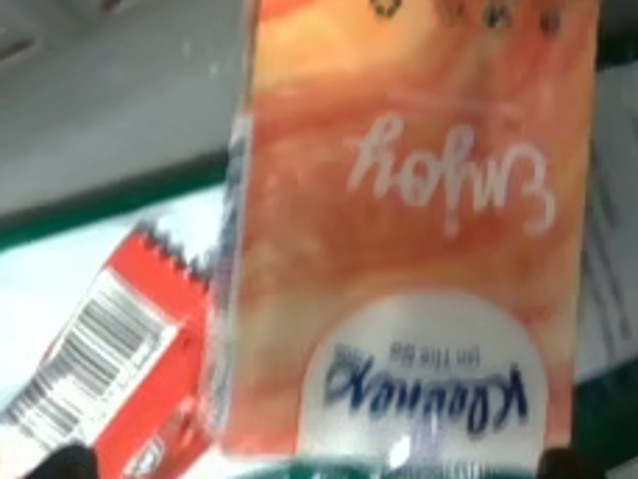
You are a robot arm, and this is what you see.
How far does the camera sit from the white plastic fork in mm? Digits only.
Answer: no white plastic fork in this image
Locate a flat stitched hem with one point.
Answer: no flat stitched hem in view
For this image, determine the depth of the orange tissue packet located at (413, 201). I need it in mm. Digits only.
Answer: 125
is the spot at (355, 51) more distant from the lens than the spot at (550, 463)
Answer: yep
